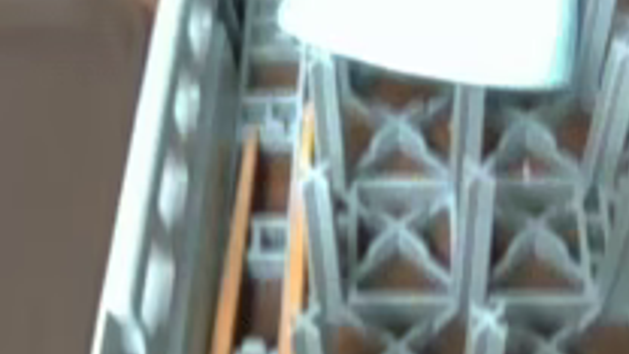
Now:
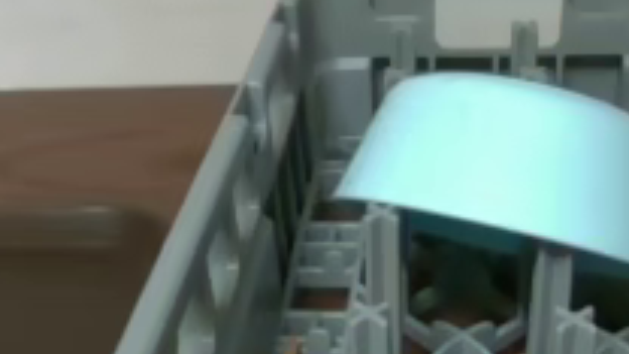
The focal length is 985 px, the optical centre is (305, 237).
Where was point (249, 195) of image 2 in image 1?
[202, 11]
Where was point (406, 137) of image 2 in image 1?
out of view
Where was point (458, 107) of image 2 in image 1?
out of view
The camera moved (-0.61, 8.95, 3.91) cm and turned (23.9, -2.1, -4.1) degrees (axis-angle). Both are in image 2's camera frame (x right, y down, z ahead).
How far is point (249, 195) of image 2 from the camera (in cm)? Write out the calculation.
In image 1: (202, 11)
Lens distortion: small
Corrected for the turn = (202, 11) rotated by (-23.9, 2.1, 4.1) degrees = (241, 422)
Parallax in y = 422 - 195 = 227 px
Pixels from centre = 422 - 237 = 185 px
Depth = (focal length * move down - pixels from centre * move ahead) / parallax = (985 * 8.95 - 185 * 3.91) / 227 = (8815.75 - 723.35) / 227 = 8092.4 / 227 = 35.6 cm
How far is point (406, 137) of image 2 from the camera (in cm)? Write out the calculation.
In image 1: out of view, so can't triangulate
Depth ≈ 31.3 cm
